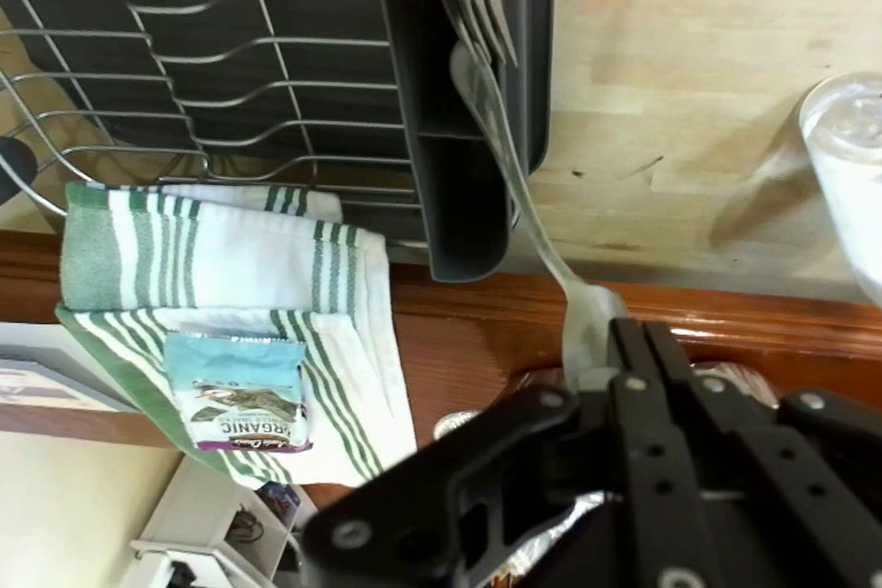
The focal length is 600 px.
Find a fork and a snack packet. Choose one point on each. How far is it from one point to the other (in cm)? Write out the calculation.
Fork: at (492, 26), depth: about 26.9 cm
Snack packet: at (240, 392), depth: about 42.7 cm
Offset in the image plane: about 26.8 cm
Depth offset = 42.7 - 26.9 = 15.8 cm
Total distance = sqrt(offset in the image plane^2 + depth offset^2) = sqrt(26.8^2 + 15.8^2) = 31.1 cm
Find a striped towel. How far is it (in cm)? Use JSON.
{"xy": [237, 253], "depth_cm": 41.7}
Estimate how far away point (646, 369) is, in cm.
13.8
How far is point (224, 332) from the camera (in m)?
0.425
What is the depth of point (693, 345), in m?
0.415
